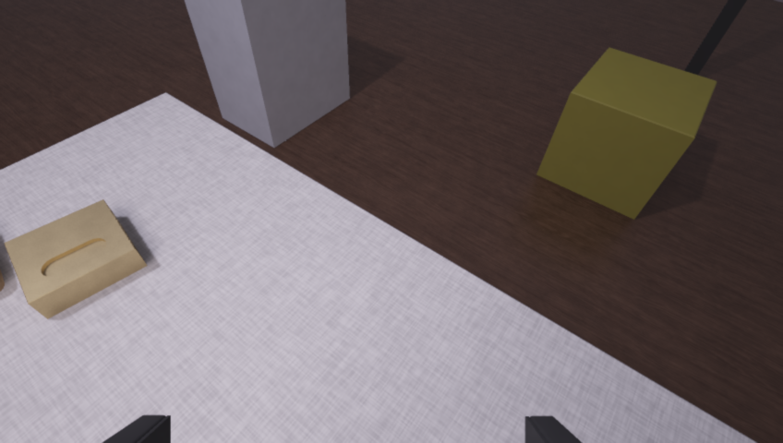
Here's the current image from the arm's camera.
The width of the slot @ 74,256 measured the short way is 0.018 meters.
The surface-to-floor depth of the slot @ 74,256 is 0.003 meters.
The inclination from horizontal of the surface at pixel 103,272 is 90°.
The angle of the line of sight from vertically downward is 41°.
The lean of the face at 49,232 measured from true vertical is 90°.
